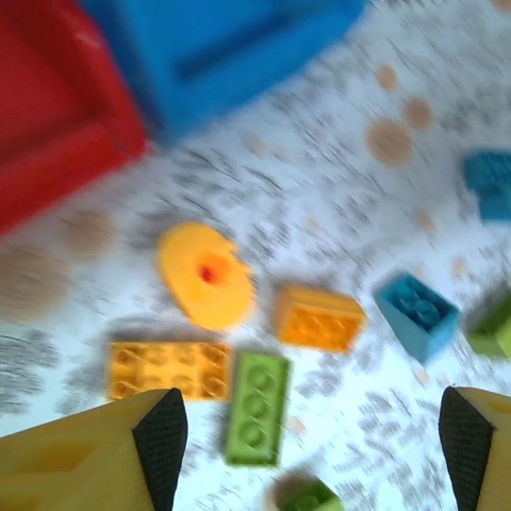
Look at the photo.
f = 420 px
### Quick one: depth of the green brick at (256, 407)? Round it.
10 inches

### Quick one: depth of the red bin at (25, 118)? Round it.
9 inches

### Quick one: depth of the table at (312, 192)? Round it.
12 inches

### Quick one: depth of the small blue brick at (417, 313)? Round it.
11 inches

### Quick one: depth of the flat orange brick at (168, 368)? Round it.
9 inches

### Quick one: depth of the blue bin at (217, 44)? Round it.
11 inches

